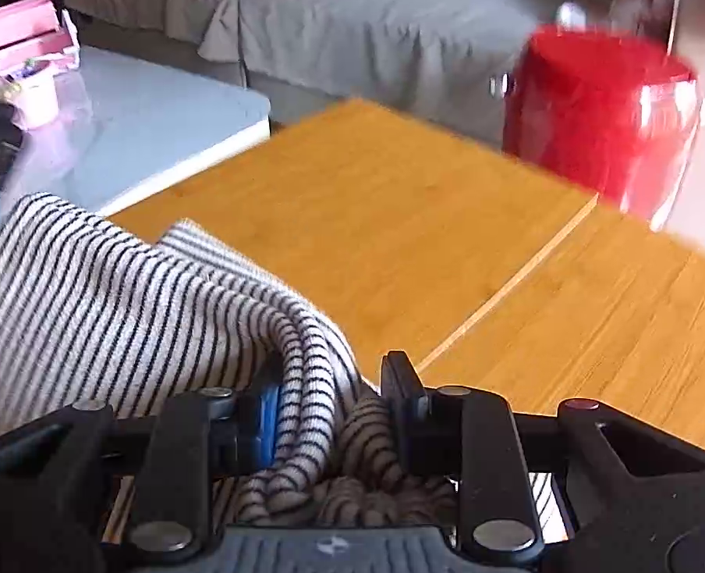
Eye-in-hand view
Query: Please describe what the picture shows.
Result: The picture shows a black gripper at a bunched piece of cloth above a wooden surface, with a pale blue-grey surface, grey draped fabric and a red object behind it.
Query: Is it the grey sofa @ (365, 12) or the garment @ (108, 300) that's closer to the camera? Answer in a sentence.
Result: In this photo, of the grey sofa @ (365, 12) and the garment @ (108, 300), the one closer to the camera is the garment.
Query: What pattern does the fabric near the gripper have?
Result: The fabric has a pattern of dark and light stripes.
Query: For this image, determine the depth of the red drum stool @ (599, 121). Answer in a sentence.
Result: In this image, the depth of the red drum stool @ (599, 121) is roughly 0.586 m.
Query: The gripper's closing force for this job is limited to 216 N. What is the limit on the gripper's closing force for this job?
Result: 216 N.
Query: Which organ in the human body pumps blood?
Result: The heart pumps blood through the human body.
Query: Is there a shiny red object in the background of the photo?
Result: Yes, a shiny red object stands in the background.
